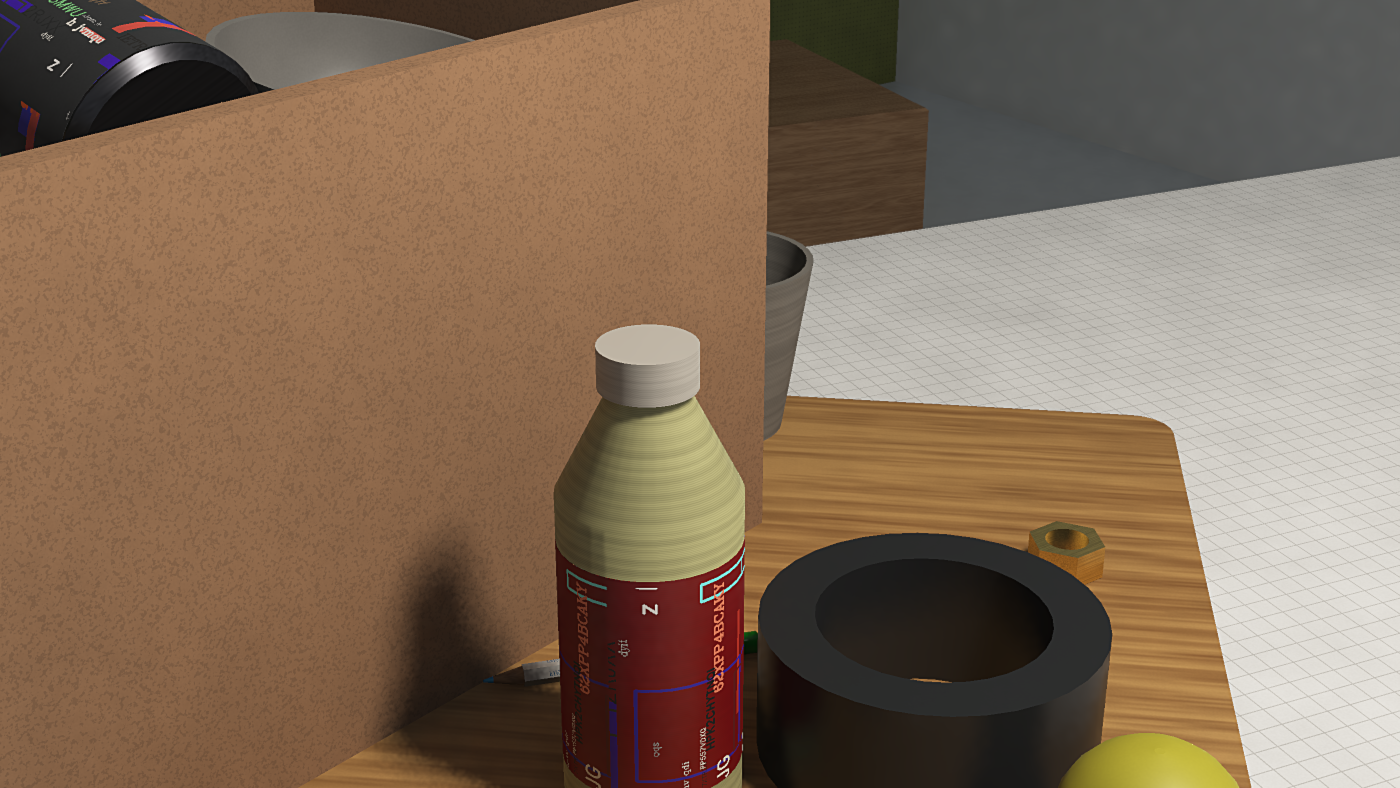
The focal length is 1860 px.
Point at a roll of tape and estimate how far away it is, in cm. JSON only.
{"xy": [933, 636], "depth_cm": 64.1}
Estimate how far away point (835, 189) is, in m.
2.889
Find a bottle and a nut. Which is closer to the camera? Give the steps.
Bottle: at (650, 578), depth ≈ 52.9 cm
Nut: at (1070, 549), depth ≈ 72.3 cm
Depths: 52.9 < 72.3
Closer to the camera: bottle
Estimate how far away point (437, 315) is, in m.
0.582
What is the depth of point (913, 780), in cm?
55.4
